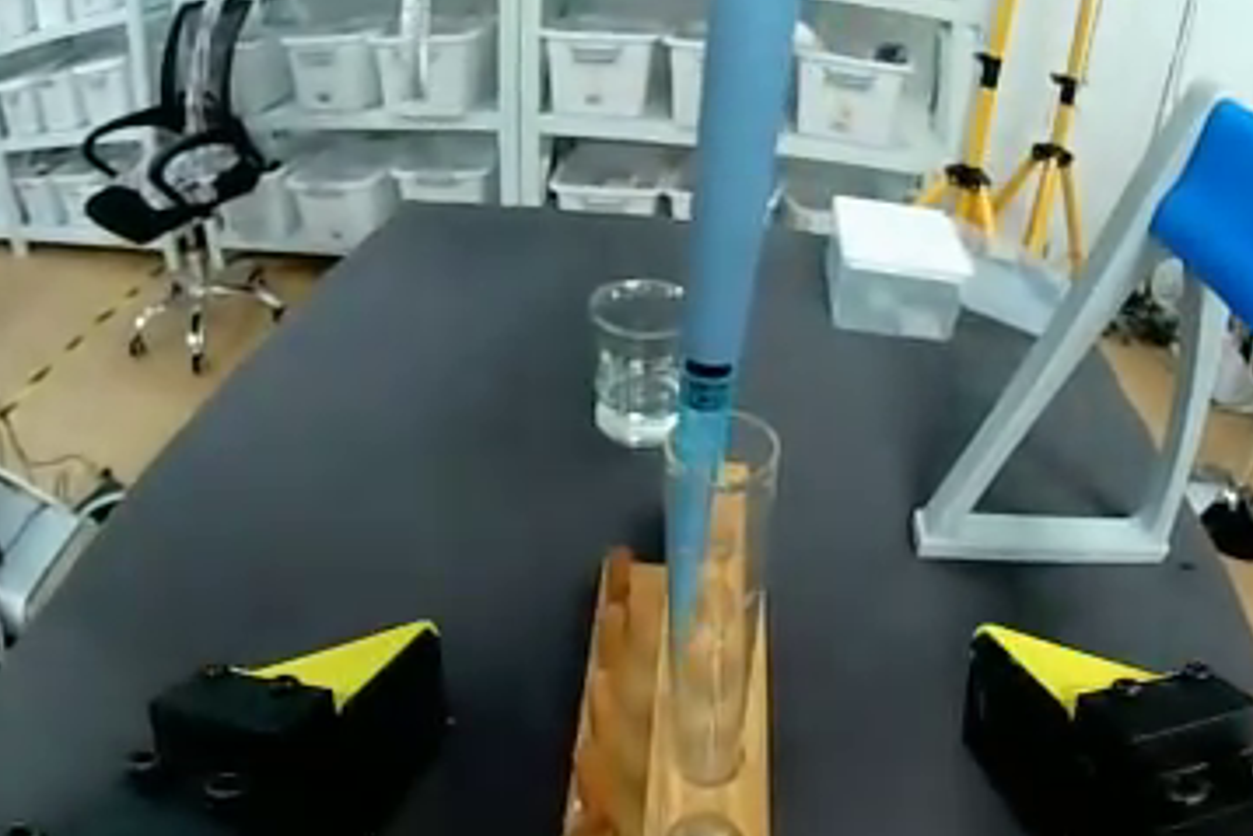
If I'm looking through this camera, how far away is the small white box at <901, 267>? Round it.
approximately 55 cm
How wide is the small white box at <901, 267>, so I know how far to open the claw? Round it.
approximately 11 cm
